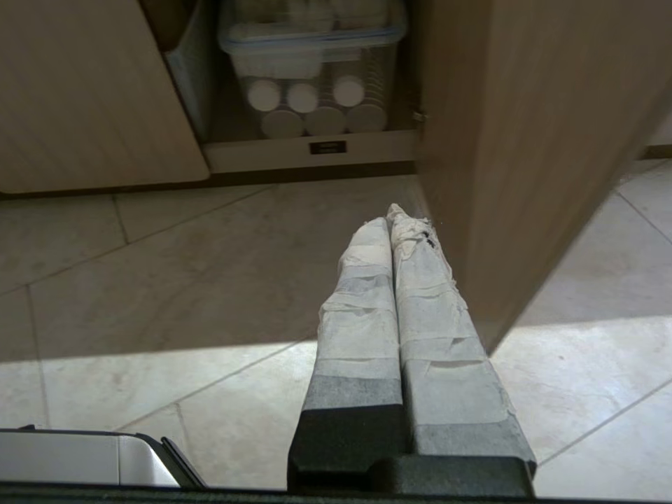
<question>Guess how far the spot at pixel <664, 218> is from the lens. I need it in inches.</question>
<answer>33.8in.</answer>
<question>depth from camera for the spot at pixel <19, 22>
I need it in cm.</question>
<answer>60.9cm.</answer>
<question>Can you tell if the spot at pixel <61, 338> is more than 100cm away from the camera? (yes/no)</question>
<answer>No.</answer>
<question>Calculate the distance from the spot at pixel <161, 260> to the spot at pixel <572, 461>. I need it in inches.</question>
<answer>30.1in.</answer>
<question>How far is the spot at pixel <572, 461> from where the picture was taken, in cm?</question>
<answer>63.4cm.</answer>
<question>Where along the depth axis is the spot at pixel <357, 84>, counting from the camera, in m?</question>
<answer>0.791m.</answer>
